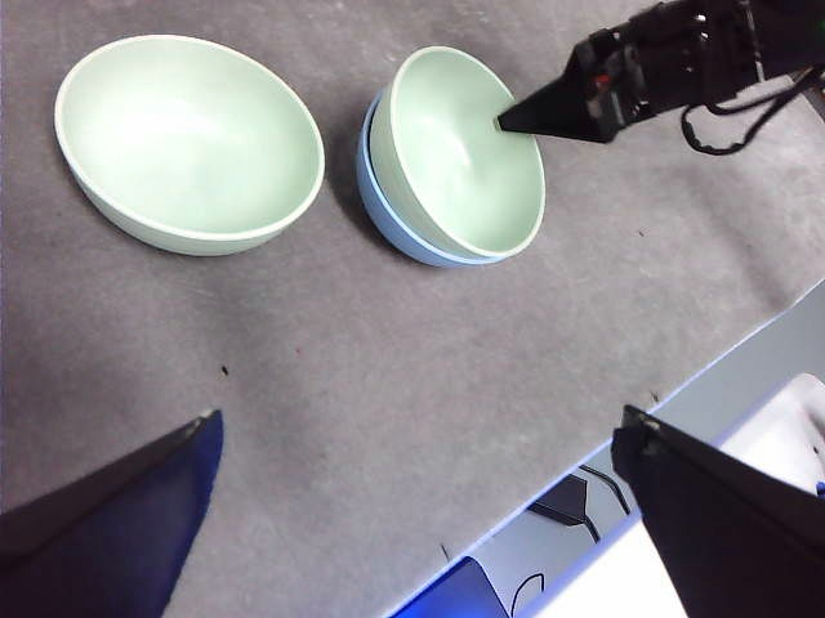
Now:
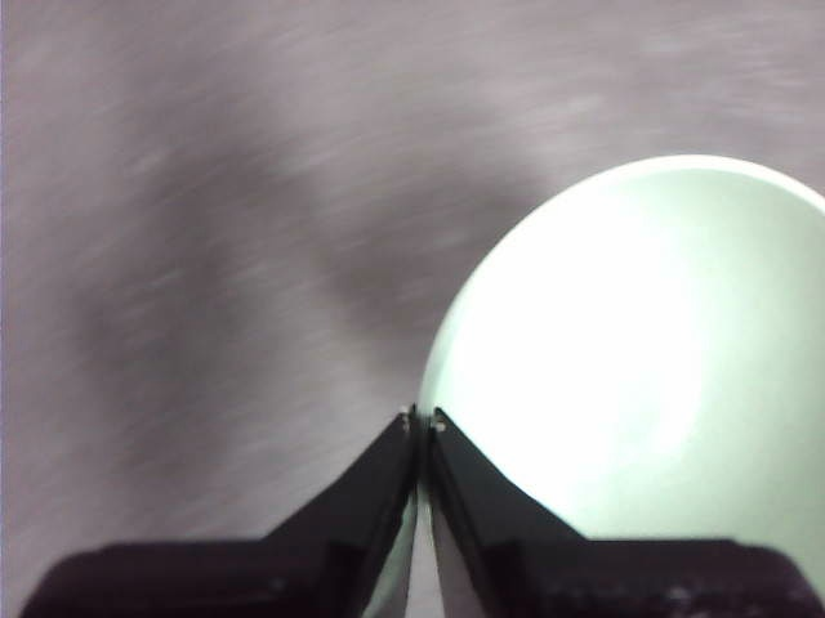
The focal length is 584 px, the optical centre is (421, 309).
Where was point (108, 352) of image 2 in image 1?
out of view
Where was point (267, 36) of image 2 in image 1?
out of view
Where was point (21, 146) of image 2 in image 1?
out of view
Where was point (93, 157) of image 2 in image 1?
out of view
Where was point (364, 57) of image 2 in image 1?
out of view
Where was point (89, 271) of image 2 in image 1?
out of view
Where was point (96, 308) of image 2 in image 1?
out of view
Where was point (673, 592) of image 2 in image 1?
on the gripper
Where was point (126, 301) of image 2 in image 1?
out of view
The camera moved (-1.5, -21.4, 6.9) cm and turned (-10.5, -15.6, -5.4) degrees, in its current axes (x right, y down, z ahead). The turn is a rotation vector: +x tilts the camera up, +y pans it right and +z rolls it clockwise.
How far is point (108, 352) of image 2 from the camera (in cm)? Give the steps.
Same point in image 1: out of view, so can't triangulate
Depth by eye: about 28.4 cm
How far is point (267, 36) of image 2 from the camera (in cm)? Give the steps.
Same point in image 1: out of view, so can't triangulate
Depth by eye: about 34.3 cm
